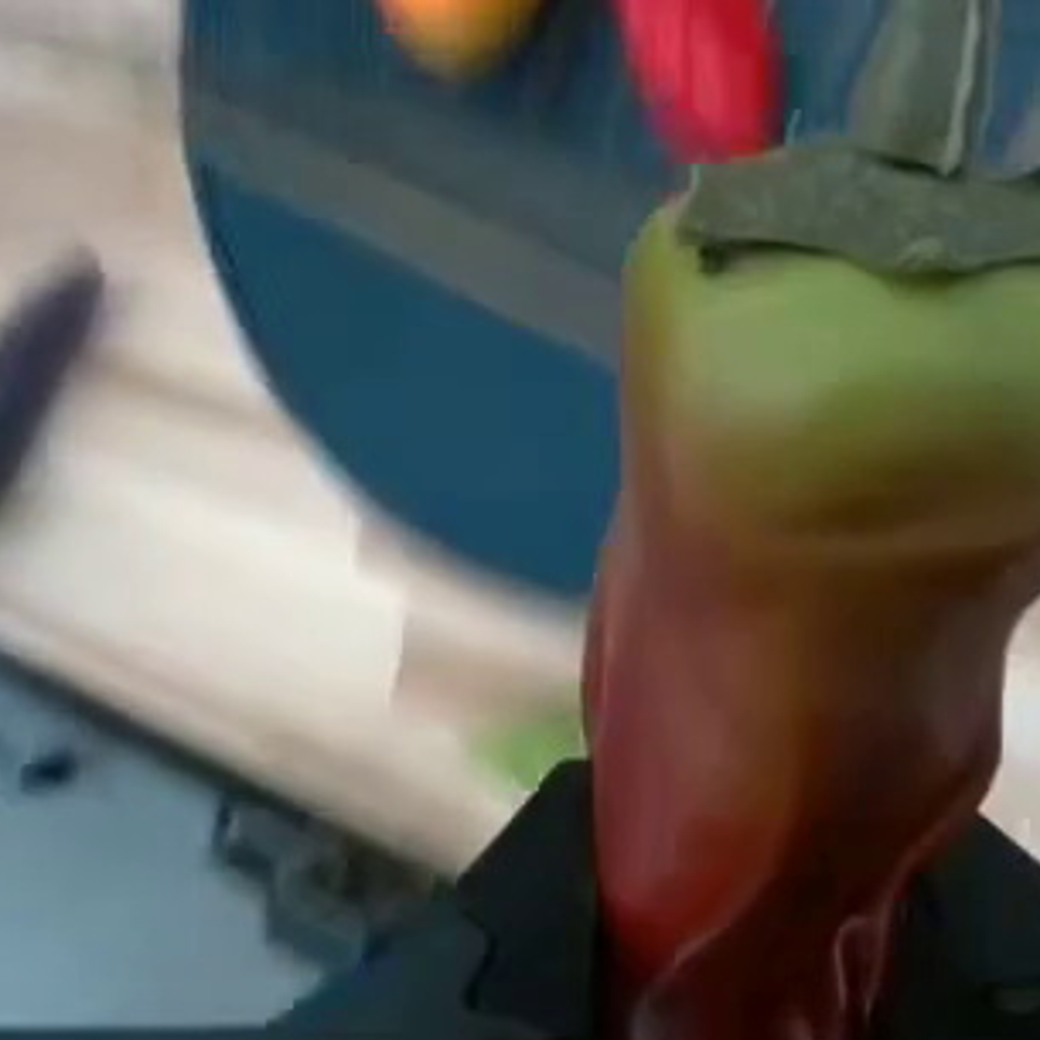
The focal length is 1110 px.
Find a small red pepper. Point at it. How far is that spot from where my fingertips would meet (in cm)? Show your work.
Where the fingertips would meet: pixel (690, 809), depth ≈ 10.9 cm
Small red pepper: pixel (721, 52), depth ≈ 30.2 cm
Forward = object depth - fingertip depth = 30.2 - 10.9 = 19.3 cm
Right of the fingertips ≈ 2.7 cm
Down from the fingertips ≈ -17.5 cm
Total distance = sqrt(forward^2 + right^2 + down^2) = sqrt(19.3^2 + 2.7^2 + (-17.5)^2) = 26.2 cm
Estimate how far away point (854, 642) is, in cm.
6.8
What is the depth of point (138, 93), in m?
0.425
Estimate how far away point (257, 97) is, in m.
0.396
